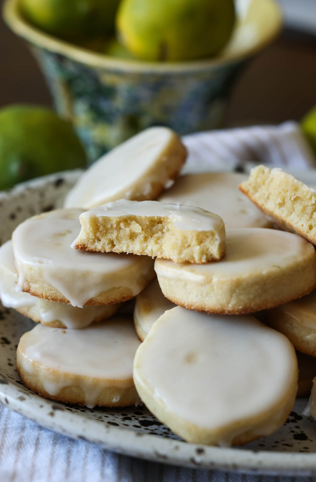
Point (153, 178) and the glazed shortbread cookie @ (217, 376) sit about 10 cm from each other.
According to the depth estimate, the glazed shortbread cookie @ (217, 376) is 24 cm from the camera.
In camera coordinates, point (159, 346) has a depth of 25 cm.
